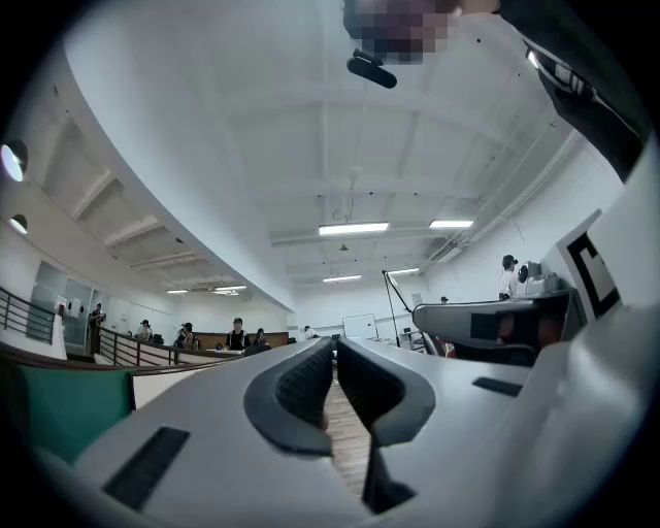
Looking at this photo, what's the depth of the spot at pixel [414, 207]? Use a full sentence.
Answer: The spot at pixel [414, 207] sits 321.3 cm from the camera.
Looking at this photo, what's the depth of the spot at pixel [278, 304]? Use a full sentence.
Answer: The spot at pixel [278, 304] sits 389.6 cm from the camera.
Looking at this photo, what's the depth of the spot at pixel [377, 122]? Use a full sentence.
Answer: The spot at pixel [377, 122] sits 173.2 cm from the camera.
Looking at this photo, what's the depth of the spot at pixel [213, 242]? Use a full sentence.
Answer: The spot at pixel [213, 242] sits 144.6 cm from the camera.
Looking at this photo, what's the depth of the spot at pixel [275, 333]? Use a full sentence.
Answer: The spot at pixel [275, 333] sits 506.2 cm from the camera.
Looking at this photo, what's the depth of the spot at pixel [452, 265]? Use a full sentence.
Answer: The spot at pixel [452, 265] sits 454.7 cm from the camera.
